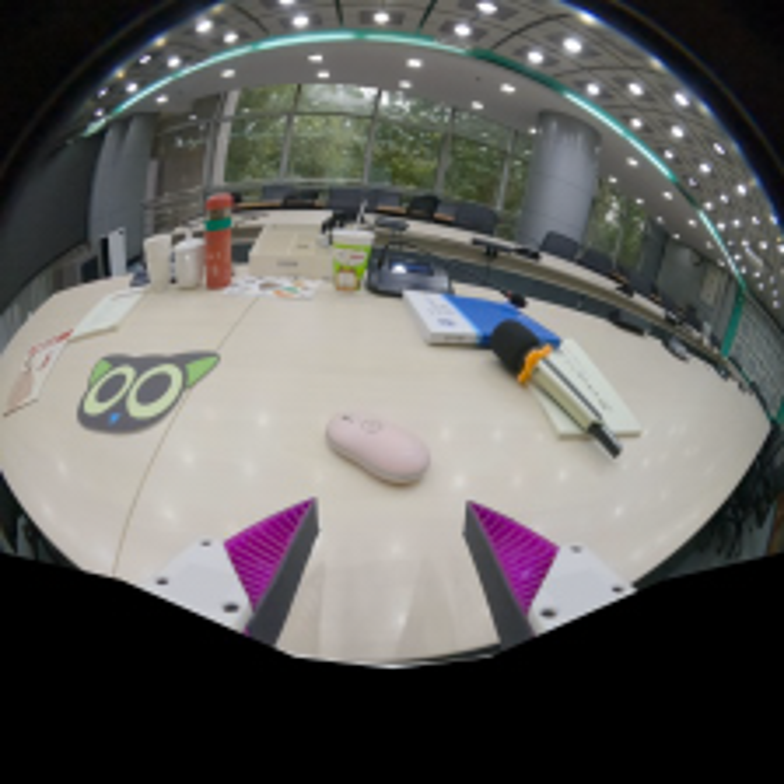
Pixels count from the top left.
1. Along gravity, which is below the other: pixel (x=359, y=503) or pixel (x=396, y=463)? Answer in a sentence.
The one that's lower is pixel (x=359, y=503).
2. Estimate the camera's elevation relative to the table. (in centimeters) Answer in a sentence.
The camera is 23.1 cm above the table.
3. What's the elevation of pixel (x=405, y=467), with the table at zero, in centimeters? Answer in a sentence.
Relative to the table, the height of pixel (x=405, y=467) is 2.3 cm.
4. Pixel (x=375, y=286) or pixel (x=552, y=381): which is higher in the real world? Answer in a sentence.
Of pixel (x=375, y=286) and pixel (x=552, y=381), pixel (x=552, y=381) is higher.
